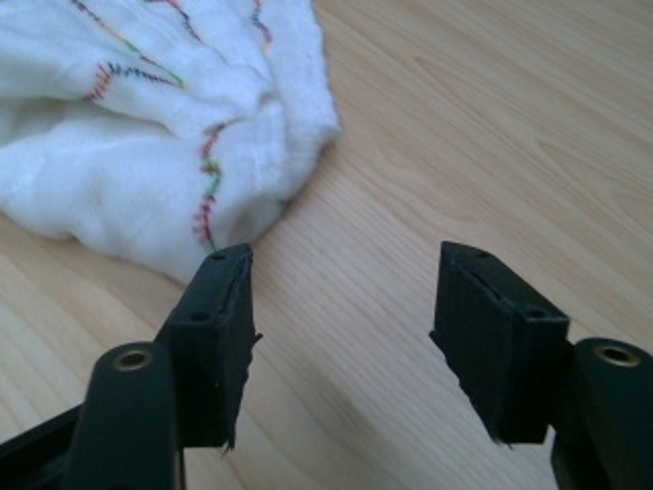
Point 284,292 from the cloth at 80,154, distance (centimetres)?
8.4 cm
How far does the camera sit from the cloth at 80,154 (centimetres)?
14.7 cm
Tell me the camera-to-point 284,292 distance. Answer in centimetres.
15.5 cm
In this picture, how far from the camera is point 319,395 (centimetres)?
13.9 cm
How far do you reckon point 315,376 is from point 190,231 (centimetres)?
6.1 cm
